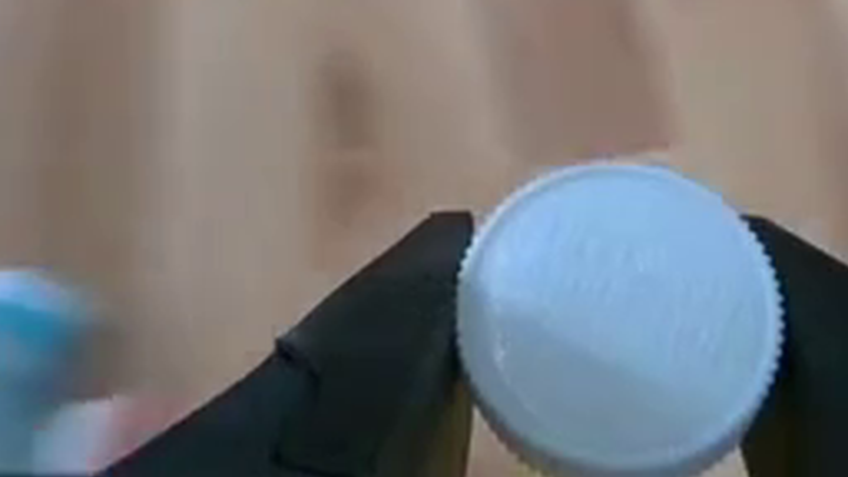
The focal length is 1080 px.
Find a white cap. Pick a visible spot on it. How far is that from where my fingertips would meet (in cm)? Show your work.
Where the fingertips would meet: pixel (616, 269), depth ≈ 11.0 cm
White cap: pixel (617, 276), depth ≈ 8.3 cm
Forward = object depth - fingertip depth = 8.3 - 11.0 = -2.7 cm
Right of the fingertips ≈ -0.2 cm
Down from the fingertips ≈ -0.4 cm
Straight-line distance = √(forward² + right² + down²) = √((-2.7)² + (-0.2)² + (-0.4)²) = 2.7 cm
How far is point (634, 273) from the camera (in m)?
0.083
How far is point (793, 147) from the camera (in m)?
0.261
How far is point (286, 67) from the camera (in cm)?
29.2
